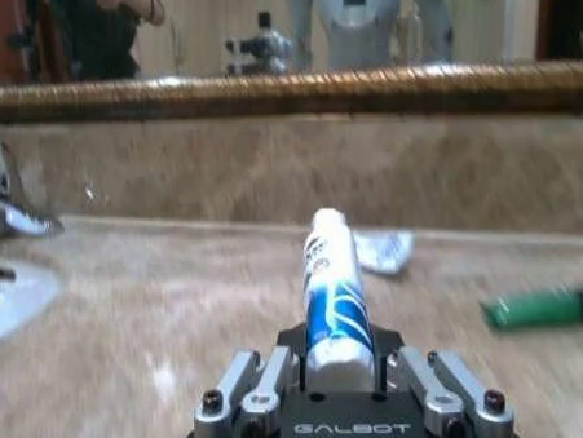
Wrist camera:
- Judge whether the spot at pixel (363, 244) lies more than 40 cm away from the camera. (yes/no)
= yes
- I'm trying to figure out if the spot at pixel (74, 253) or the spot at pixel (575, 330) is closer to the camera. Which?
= spot at pixel (575, 330)
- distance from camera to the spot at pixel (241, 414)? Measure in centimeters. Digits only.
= 13.7
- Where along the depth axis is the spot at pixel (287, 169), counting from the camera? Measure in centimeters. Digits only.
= 65.0
